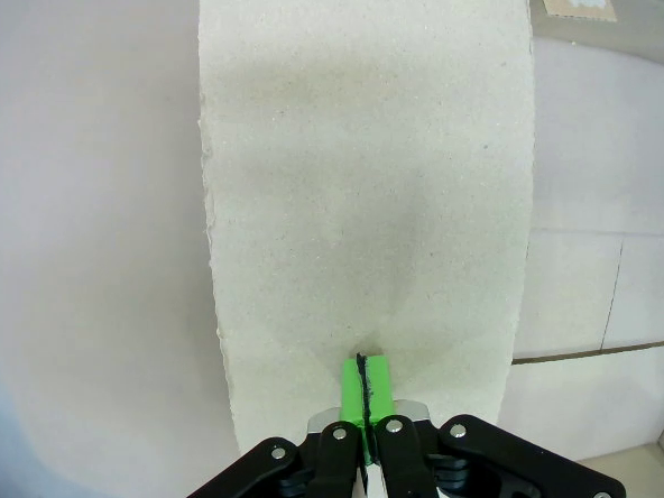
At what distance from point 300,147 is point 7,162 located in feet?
0.96

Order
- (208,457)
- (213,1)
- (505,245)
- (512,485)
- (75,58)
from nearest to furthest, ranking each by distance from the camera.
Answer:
(512,485), (213,1), (505,245), (75,58), (208,457)

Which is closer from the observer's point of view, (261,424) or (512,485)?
(512,485)

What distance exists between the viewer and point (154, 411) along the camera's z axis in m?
0.31

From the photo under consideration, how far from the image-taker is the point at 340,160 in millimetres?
126

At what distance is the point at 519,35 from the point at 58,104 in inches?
11.63

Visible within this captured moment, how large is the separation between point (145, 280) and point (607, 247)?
32.9cm

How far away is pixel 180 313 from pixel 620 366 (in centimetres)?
34.9

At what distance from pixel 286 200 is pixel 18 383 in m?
0.41

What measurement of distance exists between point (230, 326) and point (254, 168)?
0.06 meters

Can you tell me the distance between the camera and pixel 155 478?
0.34m

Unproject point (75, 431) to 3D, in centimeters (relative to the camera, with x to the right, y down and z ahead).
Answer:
(-26.5, 18.9, 33.3)

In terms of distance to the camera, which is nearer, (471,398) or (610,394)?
(471,398)

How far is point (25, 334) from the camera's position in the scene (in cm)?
30.3

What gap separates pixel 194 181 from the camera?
9.80 inches

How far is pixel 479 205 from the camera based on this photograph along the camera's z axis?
0.13m

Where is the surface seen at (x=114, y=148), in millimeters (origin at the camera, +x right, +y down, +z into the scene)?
(-148, -69, 246)

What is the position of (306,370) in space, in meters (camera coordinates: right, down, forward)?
(-0.009, 0.045, 0.147)

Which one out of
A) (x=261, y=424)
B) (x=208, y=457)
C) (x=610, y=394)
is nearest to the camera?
(x=261, y=424)

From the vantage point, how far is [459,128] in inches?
4.81

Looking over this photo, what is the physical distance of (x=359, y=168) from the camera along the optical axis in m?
0.13

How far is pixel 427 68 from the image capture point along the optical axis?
0.385ft

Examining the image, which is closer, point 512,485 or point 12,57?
point 512,485
